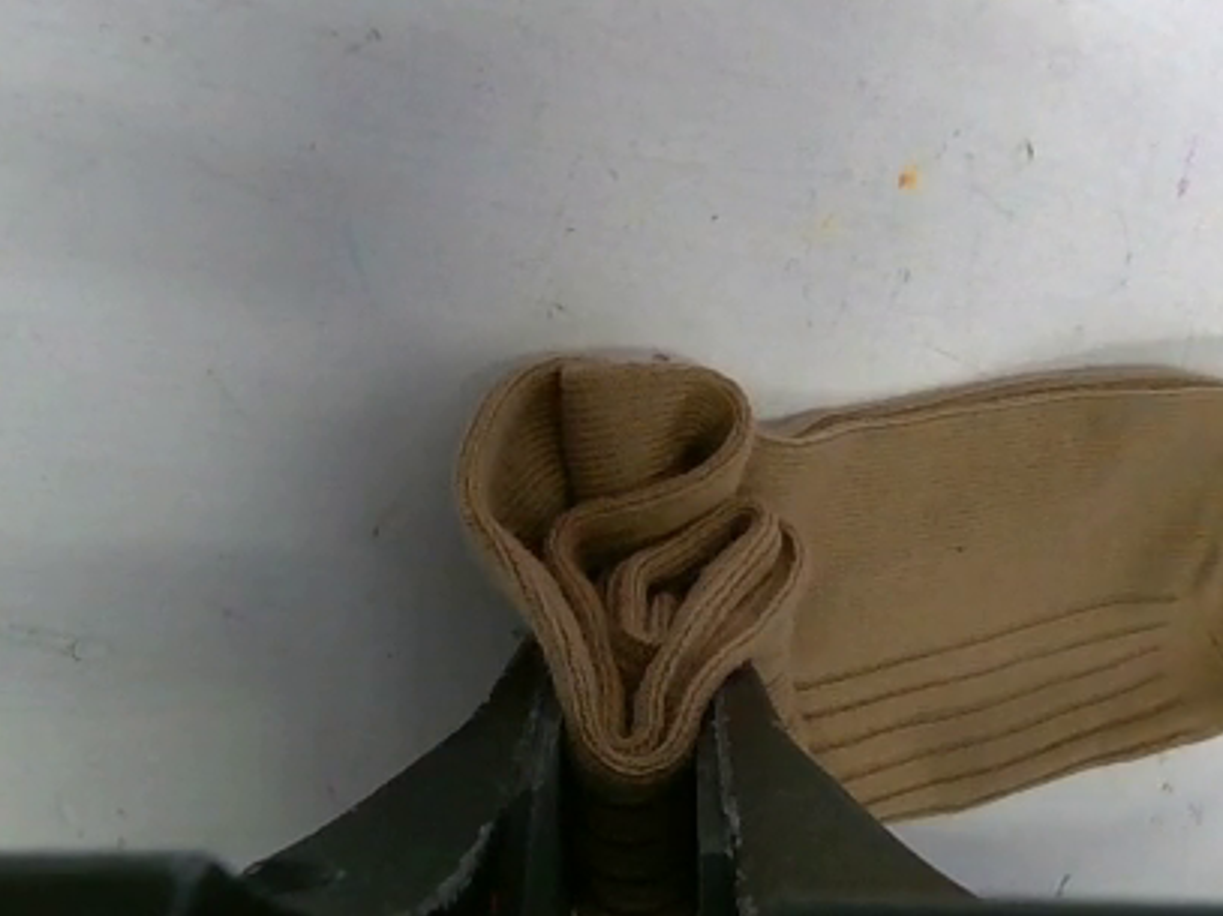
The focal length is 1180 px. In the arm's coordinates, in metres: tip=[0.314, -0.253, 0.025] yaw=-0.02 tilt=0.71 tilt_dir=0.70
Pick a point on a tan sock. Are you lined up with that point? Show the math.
Tan sock: pixel (990, 590)
Going straight down, the gripper lands at: (590, 608)
Offset right in the image ≈ 0.072 m
Offset up in the image ≈ -0.015 m
Image right, in the arm's axes = (cos(yaw), sin(yaw)) = (cos(-0.02), sin(-0.02)) = (1.000, -0.020)
Image up, in the arm's axes = (-sin(yaw), cos(yaw)) = (0.020, 1.000)
Move = offset right × image right + offset up × image up = 0.072 × (1.000, -0.020) + (-0.015) × (0.020, 1.000) = (0.072, -0.016) m
New position = tip + move = (0.314, -0.253) + (0.072, -0.016) = (0.386, -0.269) m
Length of the move = √(0.072² + (-0.016)²) = 0.074 m
Lined up (within 0.02 m)? 0.074 ≥ 0.02, so no
